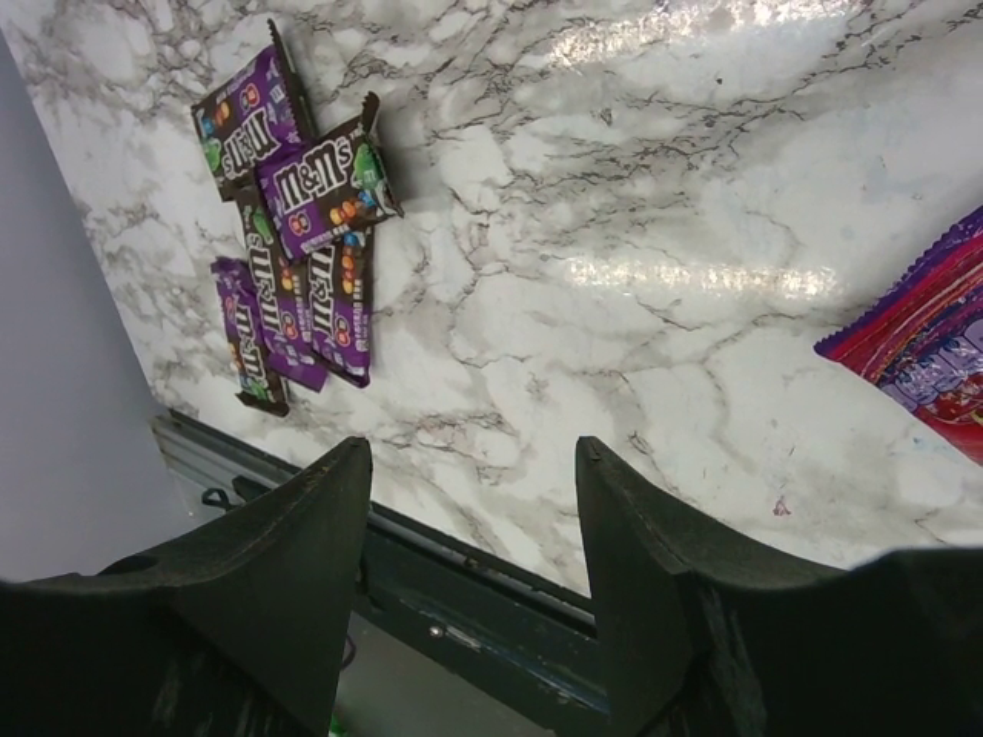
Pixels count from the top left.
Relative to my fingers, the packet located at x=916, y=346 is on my right.
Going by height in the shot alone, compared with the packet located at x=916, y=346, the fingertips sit lower.
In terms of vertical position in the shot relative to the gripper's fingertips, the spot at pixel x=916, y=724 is further down.
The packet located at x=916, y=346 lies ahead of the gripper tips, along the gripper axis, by 4.6 centimetres.
